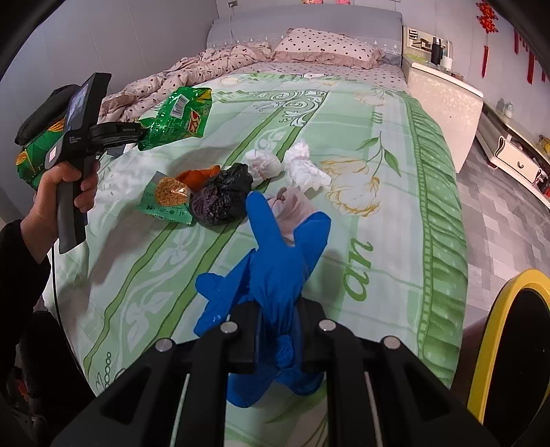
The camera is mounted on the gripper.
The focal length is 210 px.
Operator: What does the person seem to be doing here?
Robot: They seem to be using a handheld gripper to pick up or move packets and crumpled items on the bed.
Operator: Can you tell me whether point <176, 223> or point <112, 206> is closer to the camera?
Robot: Point <176, 223>, by the look of it.
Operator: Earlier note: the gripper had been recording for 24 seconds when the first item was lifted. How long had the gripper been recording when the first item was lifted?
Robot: 24 seconds
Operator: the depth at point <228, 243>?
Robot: Approximately 22.6 cm.
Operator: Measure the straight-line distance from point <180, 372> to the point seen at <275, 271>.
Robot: I'd say 6.8 cm.
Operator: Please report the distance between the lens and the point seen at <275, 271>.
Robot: Its depth is about 10.9 cm.
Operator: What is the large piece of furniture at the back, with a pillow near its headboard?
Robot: A bed
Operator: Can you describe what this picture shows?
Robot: A hand on the left holds a gripper device with a shiny green packet over a green patterned bed, where crumpled, plastic-looking bundles in blue, black, white, pink and orange lie beside another packet.
